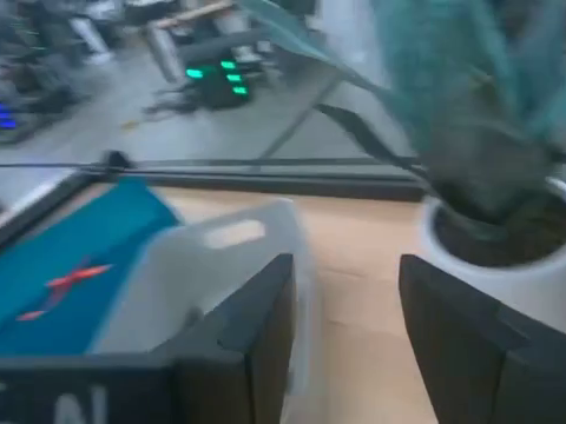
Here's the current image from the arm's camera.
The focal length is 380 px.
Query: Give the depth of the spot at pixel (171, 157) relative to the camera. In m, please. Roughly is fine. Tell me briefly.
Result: That's 3.2 m.
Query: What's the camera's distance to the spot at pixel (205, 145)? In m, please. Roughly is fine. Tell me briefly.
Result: 3.2 m.
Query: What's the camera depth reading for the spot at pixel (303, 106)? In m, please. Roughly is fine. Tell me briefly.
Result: 3.1 m.
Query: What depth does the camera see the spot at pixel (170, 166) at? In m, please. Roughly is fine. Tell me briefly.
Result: Somewhere near 3.1 m.
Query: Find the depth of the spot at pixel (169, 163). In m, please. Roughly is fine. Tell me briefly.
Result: Roughly 3.1 m from the viewpoint.
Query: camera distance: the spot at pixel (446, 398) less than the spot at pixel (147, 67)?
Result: yes
